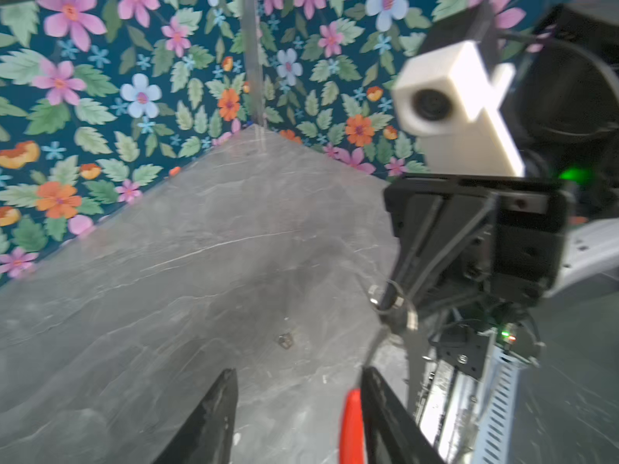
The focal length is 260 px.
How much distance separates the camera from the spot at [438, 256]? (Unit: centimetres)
Roughly 13.8 cm

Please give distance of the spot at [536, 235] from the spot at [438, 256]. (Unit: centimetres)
Roughly 5.4 cm

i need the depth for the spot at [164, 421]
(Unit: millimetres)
Roughly 366 mm

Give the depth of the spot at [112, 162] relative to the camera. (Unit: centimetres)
Roughly 58.2 cm

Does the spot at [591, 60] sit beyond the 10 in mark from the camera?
No

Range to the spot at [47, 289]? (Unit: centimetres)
Roughly 47.9 cm

